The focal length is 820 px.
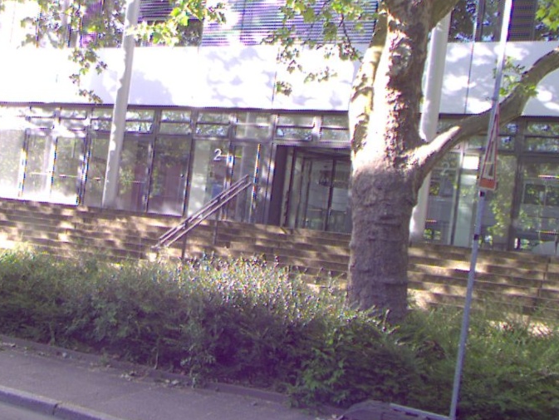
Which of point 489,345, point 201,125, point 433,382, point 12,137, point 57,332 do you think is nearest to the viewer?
point 433,382

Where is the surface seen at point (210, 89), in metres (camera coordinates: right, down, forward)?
(-2.02, -3.32, 23.66)

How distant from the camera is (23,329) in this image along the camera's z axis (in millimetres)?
10204

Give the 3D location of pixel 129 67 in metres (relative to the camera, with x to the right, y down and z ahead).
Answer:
(-3.73, -3.41, 20.26)

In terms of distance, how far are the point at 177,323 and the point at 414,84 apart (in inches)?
139

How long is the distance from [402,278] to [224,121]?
20.6m

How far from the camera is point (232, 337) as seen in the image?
9121 millimetres

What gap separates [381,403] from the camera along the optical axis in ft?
25.8

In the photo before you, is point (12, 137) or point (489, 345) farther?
point (12, 137)

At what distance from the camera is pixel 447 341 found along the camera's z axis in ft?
29.4

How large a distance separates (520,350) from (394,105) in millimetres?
2685

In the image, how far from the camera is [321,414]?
8264mm

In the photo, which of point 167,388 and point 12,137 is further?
point 12,137

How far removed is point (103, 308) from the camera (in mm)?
9116

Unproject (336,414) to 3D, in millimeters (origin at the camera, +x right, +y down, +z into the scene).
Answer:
(535, 1935, 8212)

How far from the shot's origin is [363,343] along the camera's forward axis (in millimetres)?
8499

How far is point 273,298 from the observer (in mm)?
9218

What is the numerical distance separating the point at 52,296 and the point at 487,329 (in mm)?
5148

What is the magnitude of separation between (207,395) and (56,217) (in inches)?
479

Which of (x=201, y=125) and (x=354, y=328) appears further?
(x=201, y=125)

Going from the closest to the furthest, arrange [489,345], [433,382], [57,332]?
[433,382], [489,345], [57,332]

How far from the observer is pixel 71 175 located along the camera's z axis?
30261 mm

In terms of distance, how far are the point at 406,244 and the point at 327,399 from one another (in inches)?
71.2
